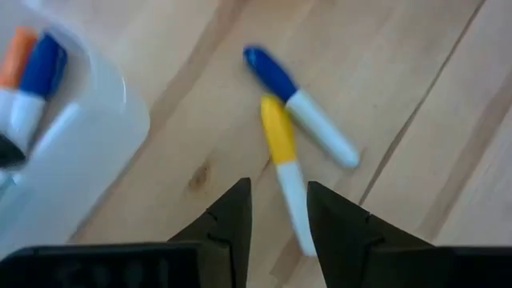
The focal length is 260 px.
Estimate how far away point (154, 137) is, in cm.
14.7
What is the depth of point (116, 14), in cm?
15.5
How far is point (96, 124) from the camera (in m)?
0.15
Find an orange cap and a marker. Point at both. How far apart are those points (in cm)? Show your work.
Orange cap: pixel (24, 41), depth ≈ 14.6 cm
Marker: pixel (301, 106), depth ≈ 14.2 cm
Difference in the image plane ≈ 16.1 cm
Depth difference = 14.6 - 14.2 = 0.4 cm
Total distance = √(difference in the image plane² + depth difference²) = √(16.1² + 0.4²) = 16.1 cm
